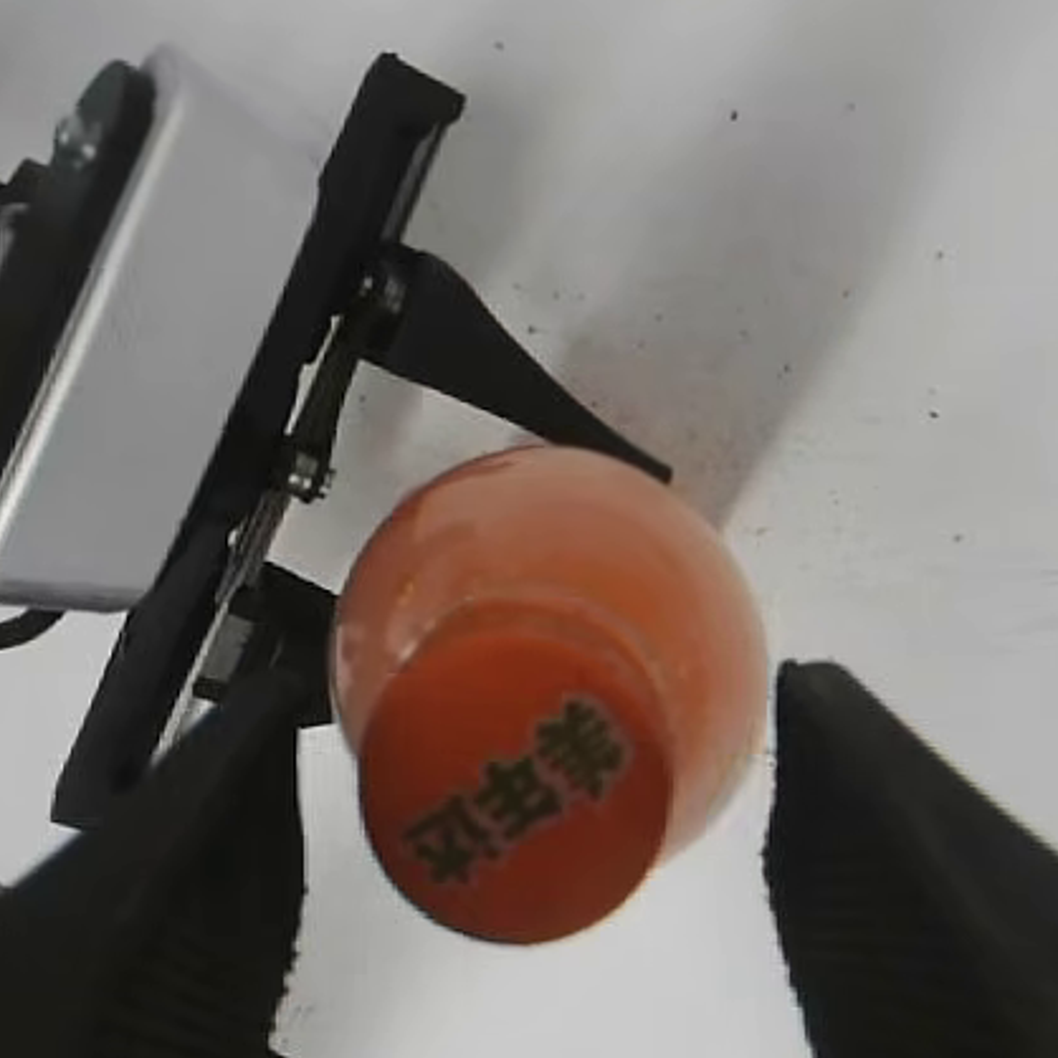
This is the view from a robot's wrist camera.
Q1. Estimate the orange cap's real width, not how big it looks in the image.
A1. 0.029 meters

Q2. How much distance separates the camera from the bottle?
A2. 0.114 meters

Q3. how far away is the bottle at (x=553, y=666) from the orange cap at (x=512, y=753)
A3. 0.009 meters

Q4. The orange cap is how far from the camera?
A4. 0.112 meters

